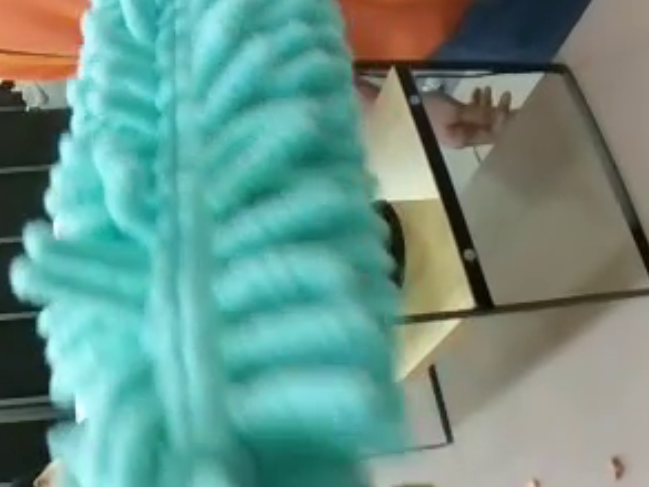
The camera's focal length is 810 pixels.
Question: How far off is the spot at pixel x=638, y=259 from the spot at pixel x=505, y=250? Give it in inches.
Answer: roughly 8 in

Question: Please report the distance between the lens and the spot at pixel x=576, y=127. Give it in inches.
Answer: 25 in.

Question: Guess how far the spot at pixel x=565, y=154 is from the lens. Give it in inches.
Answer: Looks like 26 in.

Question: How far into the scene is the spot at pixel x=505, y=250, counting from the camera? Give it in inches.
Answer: I'd estimate 30 in.

